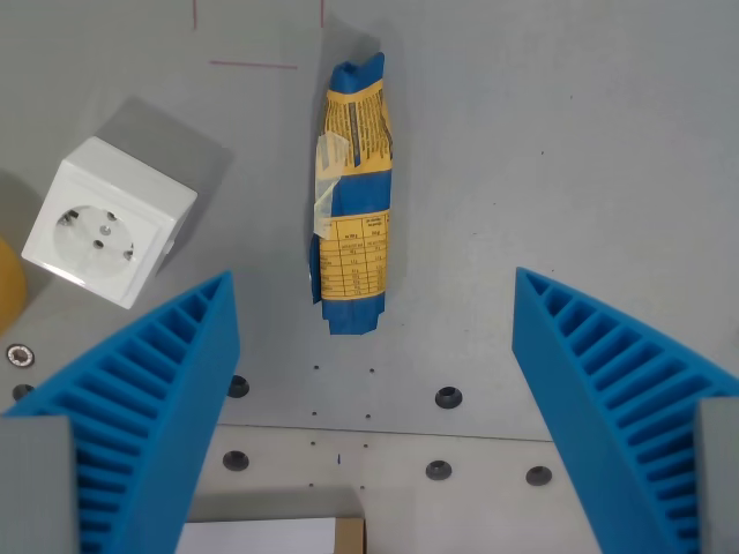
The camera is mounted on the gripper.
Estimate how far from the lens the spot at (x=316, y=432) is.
474 mm.

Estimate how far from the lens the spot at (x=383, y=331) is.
442 mm.

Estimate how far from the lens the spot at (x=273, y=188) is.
400 mm.

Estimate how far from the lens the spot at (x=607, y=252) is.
420 mm.

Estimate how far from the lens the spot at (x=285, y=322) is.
438 mm.

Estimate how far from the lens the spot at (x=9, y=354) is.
446 mm.

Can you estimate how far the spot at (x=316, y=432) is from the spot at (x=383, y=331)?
89 mm.

